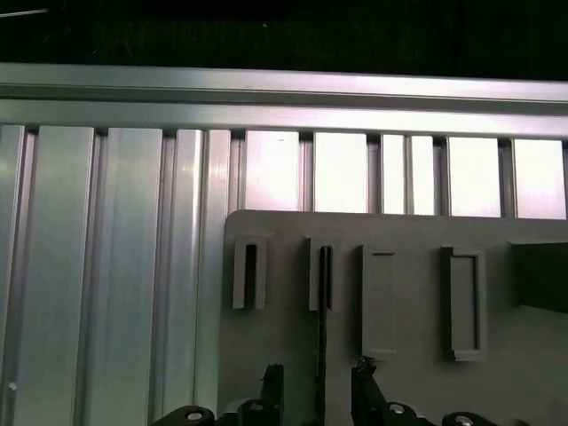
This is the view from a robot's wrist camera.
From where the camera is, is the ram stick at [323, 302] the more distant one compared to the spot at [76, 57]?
no
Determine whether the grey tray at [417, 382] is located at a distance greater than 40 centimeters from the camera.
no
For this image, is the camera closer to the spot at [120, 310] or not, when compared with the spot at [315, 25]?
yes
